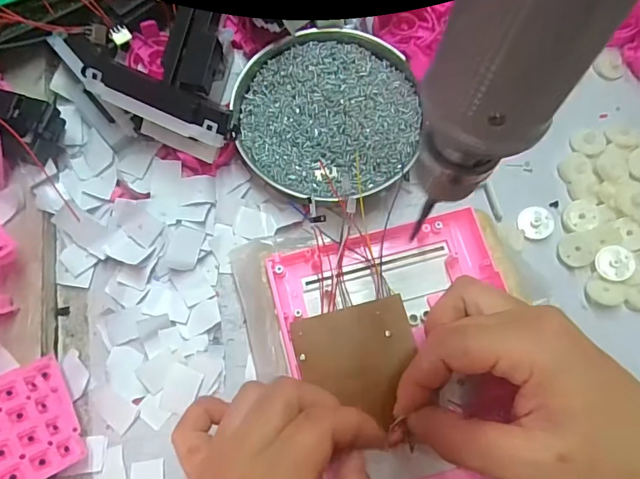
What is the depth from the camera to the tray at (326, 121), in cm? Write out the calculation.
Edges: (232, 114), (421, 114)
Actual span parallel to the image plane ≈ 13.9 cm
Span in the image = 421 − 232 = 189 px
Focal length ≈ 480 px
Distance from the camera = focal length × actual span / span in the image = 480 × 13.9 / 189 = 35.3 cm
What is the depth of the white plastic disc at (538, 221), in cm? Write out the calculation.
Edges: (516, 223), (554, 223)
Actual span parallel to the image plane ≈ 2.7 cm
Span in the image = 554 − 516 = 38 px
Distance from the camera = focal length × actual span / span in the image = 480 × 2.7 / 38 = 34.1 cm
